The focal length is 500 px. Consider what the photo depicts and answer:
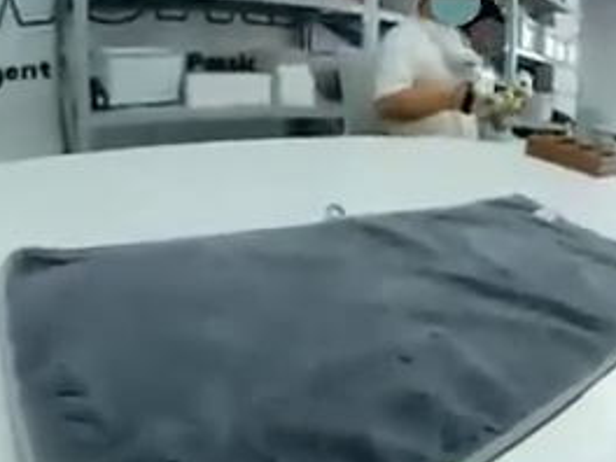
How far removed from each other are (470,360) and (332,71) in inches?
108.78

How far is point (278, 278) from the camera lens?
0.38m

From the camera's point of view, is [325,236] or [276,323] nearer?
[276,323]

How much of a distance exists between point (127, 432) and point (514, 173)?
1009 mm

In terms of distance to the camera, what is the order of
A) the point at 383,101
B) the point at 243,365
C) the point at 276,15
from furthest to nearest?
the point at 276,15 → the point at 383,101 → the point at 243,365

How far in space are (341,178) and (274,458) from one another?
24.32 inches

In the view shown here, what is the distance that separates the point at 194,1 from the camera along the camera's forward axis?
2.52 meters

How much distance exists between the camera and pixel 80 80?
177.9cm

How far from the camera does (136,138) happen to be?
2.48m

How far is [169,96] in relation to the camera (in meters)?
2.25

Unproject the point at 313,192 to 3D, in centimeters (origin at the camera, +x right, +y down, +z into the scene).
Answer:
(0.9, -5.4, 69.6)

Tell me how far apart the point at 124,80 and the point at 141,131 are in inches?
17.21

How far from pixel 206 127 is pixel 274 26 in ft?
2.65

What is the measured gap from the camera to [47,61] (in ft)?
7.09

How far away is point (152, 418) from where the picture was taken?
21.6 cm

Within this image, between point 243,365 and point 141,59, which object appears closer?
point 243,365

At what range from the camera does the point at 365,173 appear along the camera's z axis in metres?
0.84

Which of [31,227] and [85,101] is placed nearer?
[31,227]

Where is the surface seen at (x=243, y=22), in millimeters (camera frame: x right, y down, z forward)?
(-323, -1246, 2768)

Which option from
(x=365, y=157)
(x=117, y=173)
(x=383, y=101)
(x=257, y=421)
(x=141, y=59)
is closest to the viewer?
(x=257, y=421)

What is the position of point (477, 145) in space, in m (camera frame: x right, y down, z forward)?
(0.504, -0.245, 1.378)

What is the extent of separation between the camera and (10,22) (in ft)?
6.51

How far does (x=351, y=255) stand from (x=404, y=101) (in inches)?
46.86
